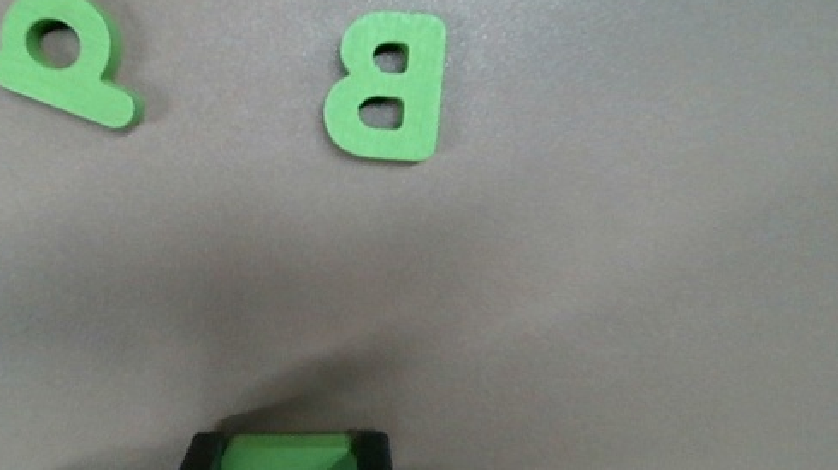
(1) I need the width of the small green letter located at (416, 35). Use inches.
Solution: 0.8
(2) The small green letter located at (416, 35) — how long is it? Use inches.
Solution: 1.2
